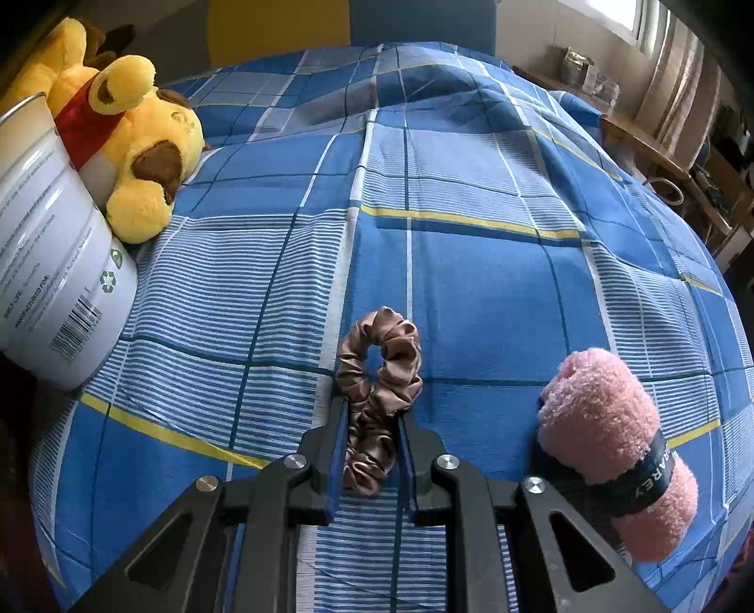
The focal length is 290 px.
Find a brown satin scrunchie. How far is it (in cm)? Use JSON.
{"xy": [375, 405], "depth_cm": 10.8}
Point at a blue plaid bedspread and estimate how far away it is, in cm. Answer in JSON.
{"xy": [422, 181], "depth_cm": 19.8}
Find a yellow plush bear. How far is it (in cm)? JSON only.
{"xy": [158, 145], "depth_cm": 13.3}
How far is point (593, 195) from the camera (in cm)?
20.3
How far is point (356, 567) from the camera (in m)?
0.088
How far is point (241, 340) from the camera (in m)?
0.137
